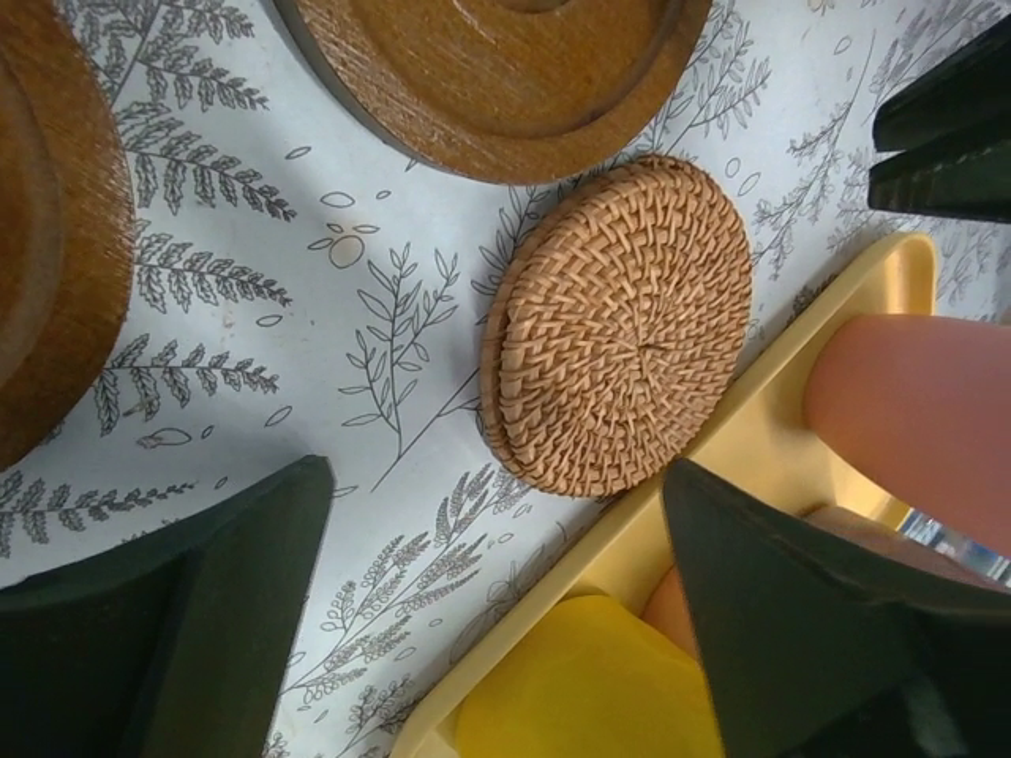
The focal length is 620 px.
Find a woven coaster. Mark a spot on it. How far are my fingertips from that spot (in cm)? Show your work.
Where the fingertips would meet: at (493, 464), depth ~ 14.9 cm
Woven coaster: at (624, 324), depth ~ 17.1 cm
Forward = object depth - fingertip depth = 17.1 - 14.9 = 2.2 cm
Right of the fingertips ~ 3.6 cm
Down from the fingertips ~ -3.6 cm
Distance = sqrt(forward**2 + right**2 + down**2) = sqrt(2.2**2 + 3.6**2 + (-3.6)**2) = 5.5 cm
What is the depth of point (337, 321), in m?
0.138
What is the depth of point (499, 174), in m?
0.133
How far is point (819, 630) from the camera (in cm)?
7.5
